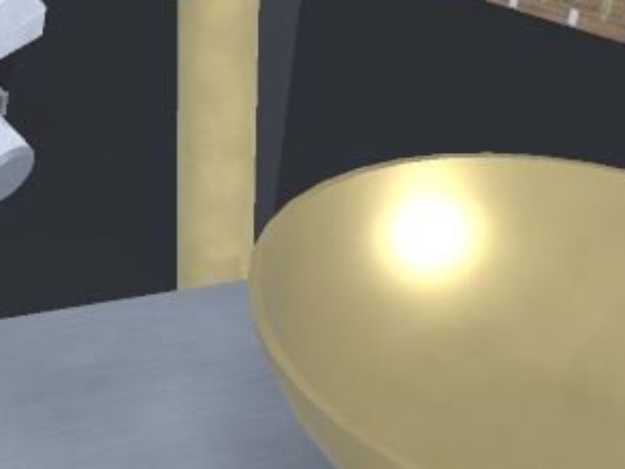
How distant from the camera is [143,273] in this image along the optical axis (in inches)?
103.28

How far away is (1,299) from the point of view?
2.49 m

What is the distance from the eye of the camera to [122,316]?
432mm

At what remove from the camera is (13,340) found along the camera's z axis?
0.41 m

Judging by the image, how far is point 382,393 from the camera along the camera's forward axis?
401 millimetres
